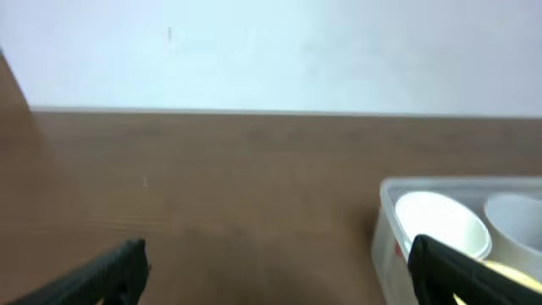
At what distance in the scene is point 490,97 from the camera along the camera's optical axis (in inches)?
23.53

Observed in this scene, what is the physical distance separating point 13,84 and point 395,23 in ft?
2.611

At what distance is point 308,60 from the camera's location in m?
0.552

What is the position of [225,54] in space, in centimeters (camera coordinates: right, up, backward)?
(-9.5, 19.7, -54.8)

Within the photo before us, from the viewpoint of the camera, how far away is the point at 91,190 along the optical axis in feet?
1.303

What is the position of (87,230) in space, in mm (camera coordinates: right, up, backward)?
(-229, -95, -336)

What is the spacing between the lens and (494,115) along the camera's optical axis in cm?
62.2

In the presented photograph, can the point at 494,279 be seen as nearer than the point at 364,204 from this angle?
Yes

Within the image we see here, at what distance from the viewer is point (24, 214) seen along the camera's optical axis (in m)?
0.355

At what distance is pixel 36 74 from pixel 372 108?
72.4 centimetres

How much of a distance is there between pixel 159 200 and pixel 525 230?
0.424 m

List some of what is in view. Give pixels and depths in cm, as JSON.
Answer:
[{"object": "white cup", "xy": [440, 222], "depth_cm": 25.2}]

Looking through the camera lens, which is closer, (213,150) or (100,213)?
(100,213)

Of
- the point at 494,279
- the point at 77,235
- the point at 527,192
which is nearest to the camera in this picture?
the point at 494,279

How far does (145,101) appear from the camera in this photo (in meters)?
0.606

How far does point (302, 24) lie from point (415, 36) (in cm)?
22.0

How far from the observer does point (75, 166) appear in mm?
445

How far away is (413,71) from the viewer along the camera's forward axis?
565 mm
